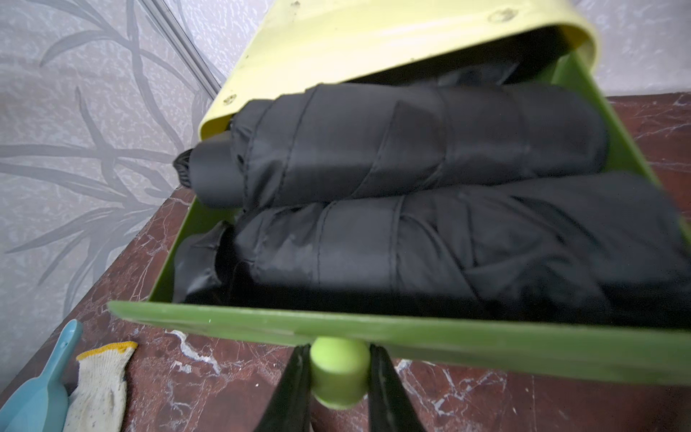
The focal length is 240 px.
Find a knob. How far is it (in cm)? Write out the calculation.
Position in the image: (337, 373)
Opposite edges: (311, 371), (367, 376)
Span in the image = sqrt((367 - 311)^2 + (376 - 371)^2) = 56 px
Physical span ≈ 1.8 cm
Distance = focal length * physical span / span in the image = 240 * 1.8 / 56 = 7.7 cm
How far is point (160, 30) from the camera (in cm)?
55.6
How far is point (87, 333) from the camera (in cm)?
40.4
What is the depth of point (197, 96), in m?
0.649
